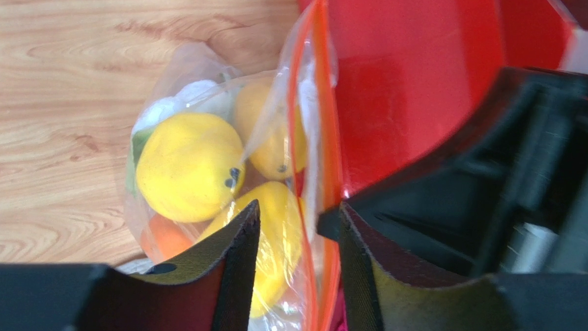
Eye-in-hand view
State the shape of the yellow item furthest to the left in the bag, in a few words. Rounded, roughly like a ball
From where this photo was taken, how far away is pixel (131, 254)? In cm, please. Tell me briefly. Close to 33.8 cm.
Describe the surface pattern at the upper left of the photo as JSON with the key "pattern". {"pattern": "wood grain"}
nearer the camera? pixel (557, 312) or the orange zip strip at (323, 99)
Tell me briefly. Pretty sure it's pixel (557, 312).
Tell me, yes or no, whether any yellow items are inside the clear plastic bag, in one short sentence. Yes, there are yellow items inside the clear plastic bag.
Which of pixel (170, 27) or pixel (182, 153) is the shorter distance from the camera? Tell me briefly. Pixel (182, 153) is the nearer one.
